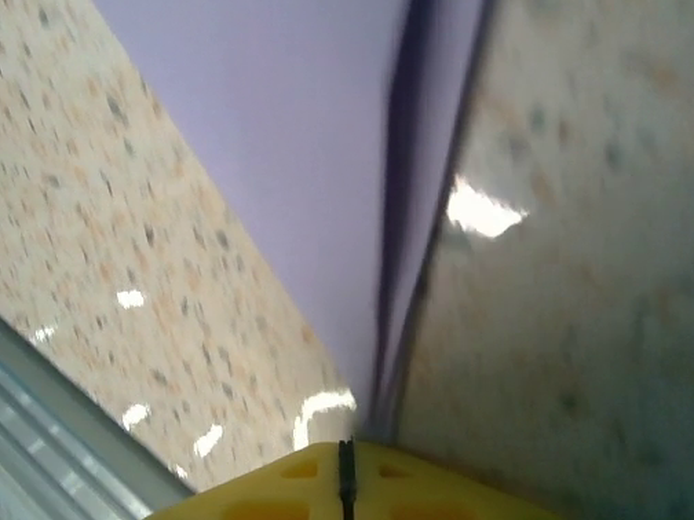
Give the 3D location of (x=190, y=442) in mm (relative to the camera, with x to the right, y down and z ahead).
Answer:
(-38, 44, 128)

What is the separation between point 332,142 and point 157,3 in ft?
0.123

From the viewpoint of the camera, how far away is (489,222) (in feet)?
0.213

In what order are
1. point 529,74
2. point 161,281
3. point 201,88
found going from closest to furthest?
point 529,74, point 201,88, point 161,281

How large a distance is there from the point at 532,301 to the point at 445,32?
33 millimetres

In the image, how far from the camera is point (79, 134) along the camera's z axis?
109mm

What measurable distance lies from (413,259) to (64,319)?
11.4cm

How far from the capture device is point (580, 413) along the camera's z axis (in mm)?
67

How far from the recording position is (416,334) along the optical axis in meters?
0.077

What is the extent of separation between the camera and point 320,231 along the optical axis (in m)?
0.079

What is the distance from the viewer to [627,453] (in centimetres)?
6.5

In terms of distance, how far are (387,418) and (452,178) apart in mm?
41

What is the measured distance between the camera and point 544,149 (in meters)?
0.058

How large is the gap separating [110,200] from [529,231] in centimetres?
8.5

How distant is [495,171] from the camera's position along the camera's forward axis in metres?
0.063

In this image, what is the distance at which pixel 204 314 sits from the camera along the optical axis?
106mm

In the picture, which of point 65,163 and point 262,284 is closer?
point 262,284

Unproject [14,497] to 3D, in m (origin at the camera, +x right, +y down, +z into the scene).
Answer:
(-0.155, 0.111, 0.245)

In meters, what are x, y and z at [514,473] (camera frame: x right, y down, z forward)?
(0.024, 0.030, 0.076)

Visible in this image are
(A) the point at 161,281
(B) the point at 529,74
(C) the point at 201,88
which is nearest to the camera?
(B) the point at 529,74

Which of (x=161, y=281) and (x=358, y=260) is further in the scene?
(x=161, y=281)

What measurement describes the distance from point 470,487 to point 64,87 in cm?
10.3
